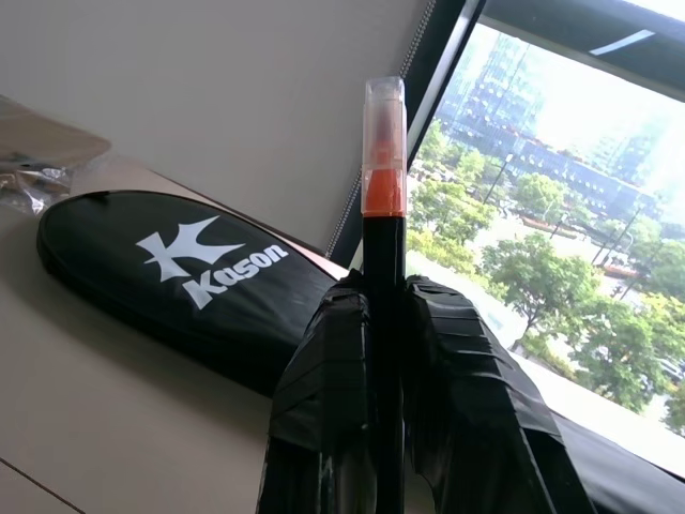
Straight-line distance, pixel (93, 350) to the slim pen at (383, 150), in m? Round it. ~0.26 metres
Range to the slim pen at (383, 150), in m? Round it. That's 0.10 metres.
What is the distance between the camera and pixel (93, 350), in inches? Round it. About 11 inches from the camera.
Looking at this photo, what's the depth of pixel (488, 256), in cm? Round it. 113 centimetres or so.
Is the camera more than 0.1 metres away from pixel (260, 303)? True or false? true
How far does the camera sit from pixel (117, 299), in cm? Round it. 29 centimetres or so.
